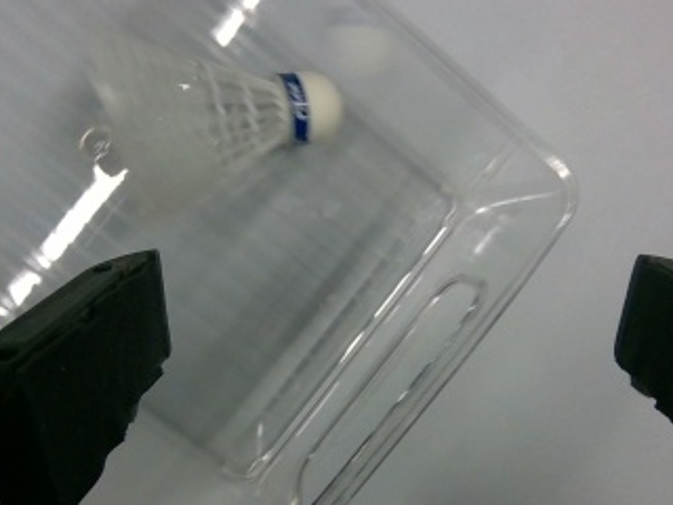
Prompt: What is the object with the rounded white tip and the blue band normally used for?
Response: It is normally used for playing badminton.

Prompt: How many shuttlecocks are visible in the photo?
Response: There is one shuttlecock.

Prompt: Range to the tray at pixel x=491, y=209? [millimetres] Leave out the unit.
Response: 192

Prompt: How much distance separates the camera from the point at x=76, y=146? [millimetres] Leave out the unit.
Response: 175

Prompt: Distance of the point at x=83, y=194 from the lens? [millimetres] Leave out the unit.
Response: 177

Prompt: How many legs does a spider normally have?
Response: Eight legs.

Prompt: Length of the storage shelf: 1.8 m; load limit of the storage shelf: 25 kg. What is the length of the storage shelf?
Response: 1.8 m

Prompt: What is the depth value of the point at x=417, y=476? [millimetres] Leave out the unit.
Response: 198

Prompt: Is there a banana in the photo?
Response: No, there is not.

